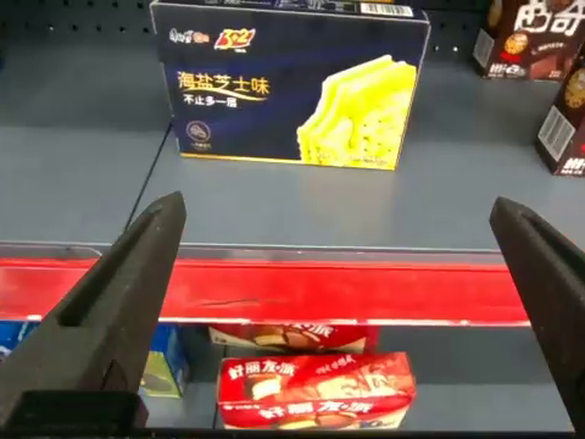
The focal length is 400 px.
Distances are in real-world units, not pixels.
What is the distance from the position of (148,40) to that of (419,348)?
0.57 m

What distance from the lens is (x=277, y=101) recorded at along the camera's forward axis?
0.932 feet

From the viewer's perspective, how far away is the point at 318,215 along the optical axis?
0.27 m

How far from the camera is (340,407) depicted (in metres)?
0.50

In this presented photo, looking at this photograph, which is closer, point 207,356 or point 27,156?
point 27,156

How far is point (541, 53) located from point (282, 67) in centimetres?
33.1

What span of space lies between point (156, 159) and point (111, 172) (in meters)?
0.03

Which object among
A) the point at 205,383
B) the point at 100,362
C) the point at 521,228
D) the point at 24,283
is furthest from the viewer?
the point at 205,383

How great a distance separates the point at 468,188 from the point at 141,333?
0.27 metres

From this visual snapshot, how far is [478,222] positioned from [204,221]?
0.19m

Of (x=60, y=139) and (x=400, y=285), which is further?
(x=60, y=139)

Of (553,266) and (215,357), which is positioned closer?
(553,266)

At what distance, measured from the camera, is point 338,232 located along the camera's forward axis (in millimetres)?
260

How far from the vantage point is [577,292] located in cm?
8.2

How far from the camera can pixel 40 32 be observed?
439mm

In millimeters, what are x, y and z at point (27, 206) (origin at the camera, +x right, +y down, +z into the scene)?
(-172, -8, 267)

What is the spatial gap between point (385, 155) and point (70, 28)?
1.222 feet

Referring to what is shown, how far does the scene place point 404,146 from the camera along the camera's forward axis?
338 mm

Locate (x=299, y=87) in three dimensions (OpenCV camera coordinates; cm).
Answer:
(0.5, -9.2, 27.6)

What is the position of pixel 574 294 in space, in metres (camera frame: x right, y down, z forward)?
(0.060, 0.016, 0.082)

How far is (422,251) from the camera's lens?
0.804 ft

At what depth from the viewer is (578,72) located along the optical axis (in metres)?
0.28

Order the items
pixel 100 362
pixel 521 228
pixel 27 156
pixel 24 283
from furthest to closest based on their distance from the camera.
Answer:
pixel 27 156 → pixel 24 283 → pixel 521 228 → pixel 100 362
